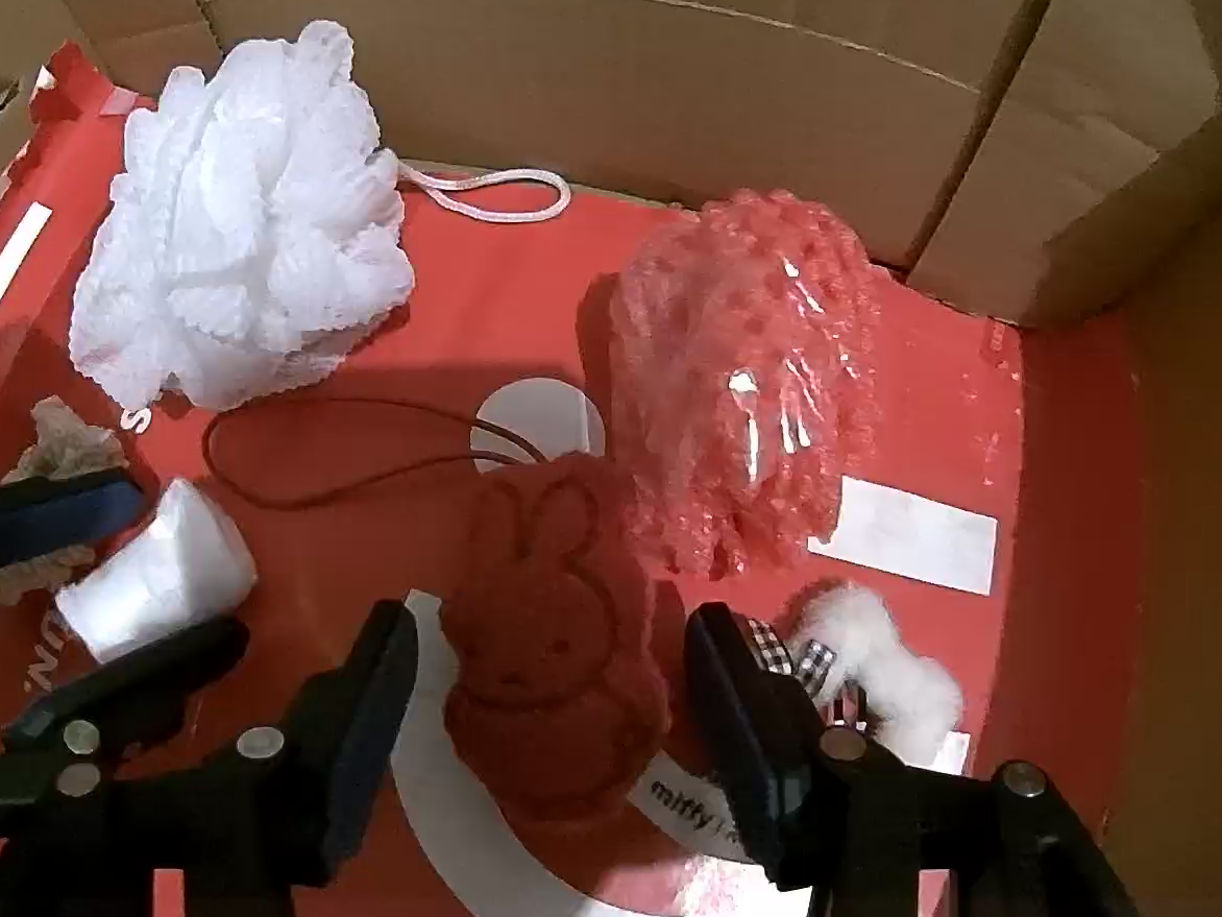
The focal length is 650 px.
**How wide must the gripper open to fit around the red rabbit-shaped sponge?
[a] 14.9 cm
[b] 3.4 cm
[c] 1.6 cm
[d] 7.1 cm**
b

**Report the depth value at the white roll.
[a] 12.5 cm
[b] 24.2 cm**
a

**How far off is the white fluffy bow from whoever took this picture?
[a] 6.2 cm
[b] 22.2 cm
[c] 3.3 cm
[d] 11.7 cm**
d

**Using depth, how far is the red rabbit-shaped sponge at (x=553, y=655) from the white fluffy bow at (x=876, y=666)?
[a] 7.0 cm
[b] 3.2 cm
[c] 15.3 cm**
a

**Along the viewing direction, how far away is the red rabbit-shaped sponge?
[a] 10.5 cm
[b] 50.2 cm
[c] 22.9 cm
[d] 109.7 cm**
a

